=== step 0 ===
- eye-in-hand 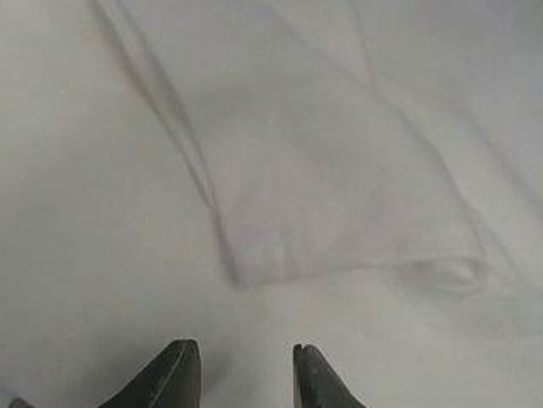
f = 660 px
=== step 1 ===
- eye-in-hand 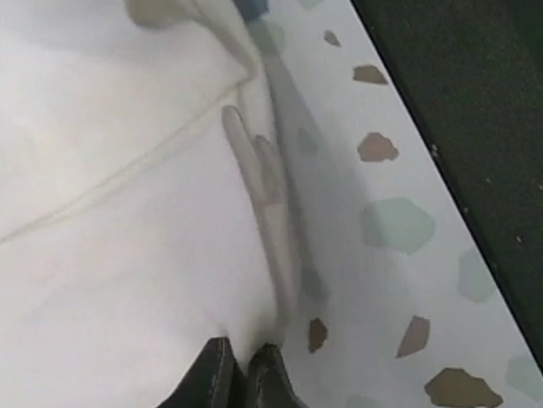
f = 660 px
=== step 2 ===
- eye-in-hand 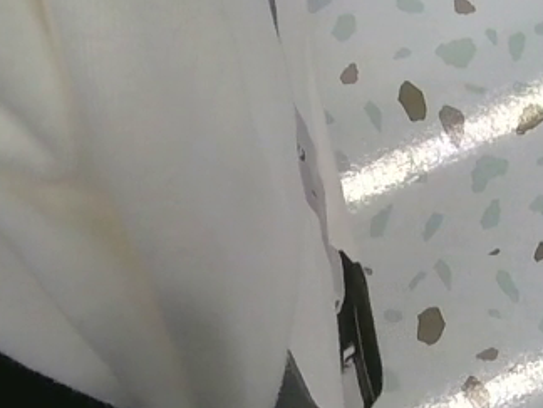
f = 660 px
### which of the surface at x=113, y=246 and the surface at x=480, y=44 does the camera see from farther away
surface at x=480, y=44

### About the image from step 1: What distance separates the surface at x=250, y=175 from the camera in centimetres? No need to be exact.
19

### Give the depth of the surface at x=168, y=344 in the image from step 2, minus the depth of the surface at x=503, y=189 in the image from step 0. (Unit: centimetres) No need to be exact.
-12

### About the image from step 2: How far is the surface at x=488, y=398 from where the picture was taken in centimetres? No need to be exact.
32

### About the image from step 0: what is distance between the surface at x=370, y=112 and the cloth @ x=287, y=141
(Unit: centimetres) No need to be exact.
3

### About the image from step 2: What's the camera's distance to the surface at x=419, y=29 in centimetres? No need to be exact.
33

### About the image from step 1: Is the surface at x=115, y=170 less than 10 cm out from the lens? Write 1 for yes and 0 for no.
0

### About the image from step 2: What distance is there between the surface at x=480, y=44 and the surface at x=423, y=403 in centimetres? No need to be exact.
18

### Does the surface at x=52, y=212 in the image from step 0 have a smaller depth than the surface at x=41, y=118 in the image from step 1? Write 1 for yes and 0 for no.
1

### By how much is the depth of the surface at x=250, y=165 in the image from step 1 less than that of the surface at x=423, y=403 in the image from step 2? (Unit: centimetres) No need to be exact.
14

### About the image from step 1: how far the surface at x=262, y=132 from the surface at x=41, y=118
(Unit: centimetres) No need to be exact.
7

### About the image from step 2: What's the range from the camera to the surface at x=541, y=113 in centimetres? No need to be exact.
33

